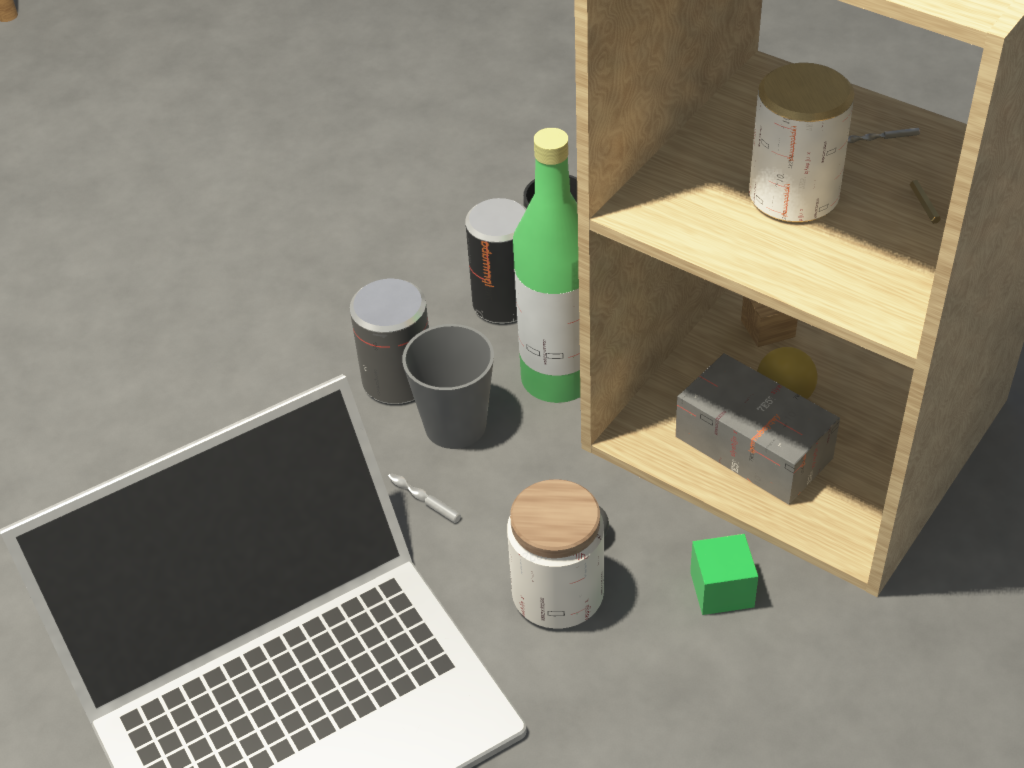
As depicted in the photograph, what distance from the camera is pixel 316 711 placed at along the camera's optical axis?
1.281 m

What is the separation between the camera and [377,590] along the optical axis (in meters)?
1.362

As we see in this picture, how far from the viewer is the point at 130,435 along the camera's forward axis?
151.9 cm

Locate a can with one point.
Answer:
(493, 258)

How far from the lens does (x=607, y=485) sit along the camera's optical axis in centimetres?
145.0

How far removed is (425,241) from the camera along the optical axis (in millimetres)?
1698

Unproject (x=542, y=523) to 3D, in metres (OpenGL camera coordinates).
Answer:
(0.025, -0.116, -1.274)

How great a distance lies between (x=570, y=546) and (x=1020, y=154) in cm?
46.5

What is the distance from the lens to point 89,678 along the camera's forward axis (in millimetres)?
1274

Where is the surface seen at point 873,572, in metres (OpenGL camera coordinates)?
(0.315, -0.164, -1.331)

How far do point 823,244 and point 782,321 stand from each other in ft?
1.015

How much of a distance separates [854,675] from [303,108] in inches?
38.90

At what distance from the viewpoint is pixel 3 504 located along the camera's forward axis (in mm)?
1466

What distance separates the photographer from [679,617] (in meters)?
1.345

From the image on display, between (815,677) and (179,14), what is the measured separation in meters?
1.253

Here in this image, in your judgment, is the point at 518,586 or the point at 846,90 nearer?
the point at 846,90

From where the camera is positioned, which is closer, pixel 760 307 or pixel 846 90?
pixel 846 90
